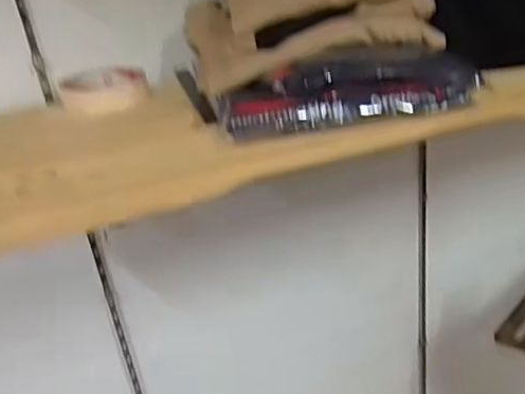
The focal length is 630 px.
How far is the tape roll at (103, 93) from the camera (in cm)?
64.7
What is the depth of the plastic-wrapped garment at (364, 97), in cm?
57.6
